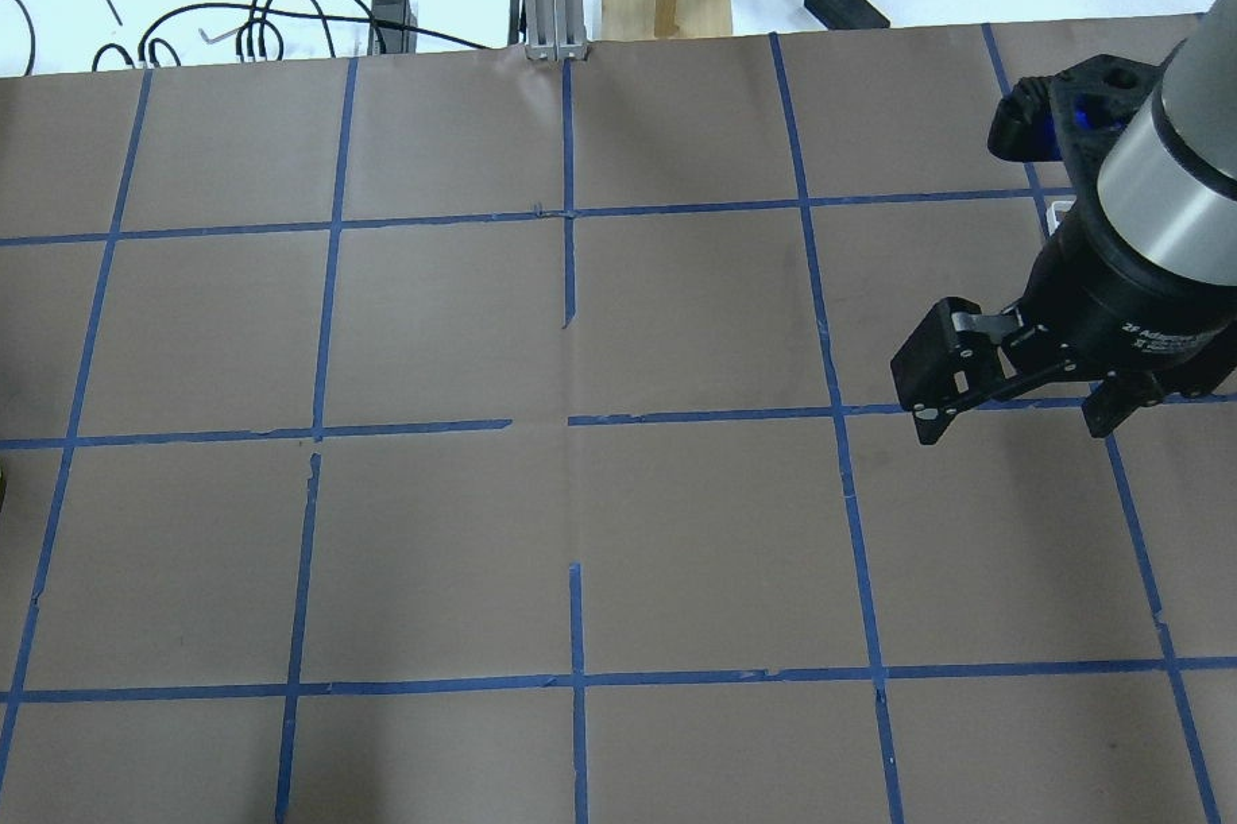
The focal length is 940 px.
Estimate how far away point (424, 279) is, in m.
0.95
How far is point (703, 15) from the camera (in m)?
1.17
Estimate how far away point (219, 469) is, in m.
0.89
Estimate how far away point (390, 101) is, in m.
1.06
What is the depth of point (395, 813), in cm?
74.8
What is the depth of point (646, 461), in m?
0.86
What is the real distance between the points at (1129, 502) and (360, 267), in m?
0.75
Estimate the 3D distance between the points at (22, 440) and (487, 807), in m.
0.57
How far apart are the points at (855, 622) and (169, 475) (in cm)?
63.3
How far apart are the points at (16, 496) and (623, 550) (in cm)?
56.8
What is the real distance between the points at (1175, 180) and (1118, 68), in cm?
11.9
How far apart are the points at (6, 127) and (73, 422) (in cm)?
41.8
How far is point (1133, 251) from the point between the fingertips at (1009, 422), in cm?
17.8
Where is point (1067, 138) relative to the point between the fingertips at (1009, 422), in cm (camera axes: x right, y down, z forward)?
-4.2, -11.1, -13.3
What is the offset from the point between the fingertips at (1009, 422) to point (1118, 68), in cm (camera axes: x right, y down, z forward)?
-0.5, -15.0, -10.6
